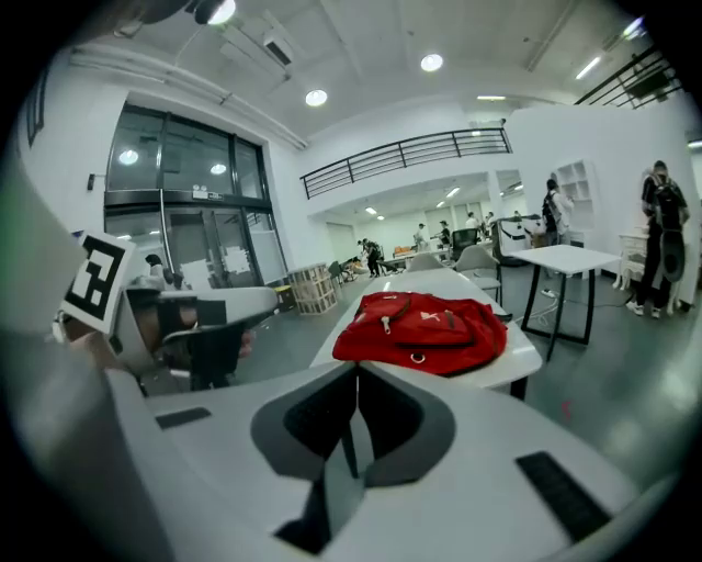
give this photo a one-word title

workspace

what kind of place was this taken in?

it's a big indoor room with white walls, a grey floor and several tables.

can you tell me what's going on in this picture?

a gripper is pointed at a red bag lying on a white table, with people standing and working around a large bright room behind it.

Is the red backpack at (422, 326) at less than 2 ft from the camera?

Yes.

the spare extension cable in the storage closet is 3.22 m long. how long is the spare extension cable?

3.22 m

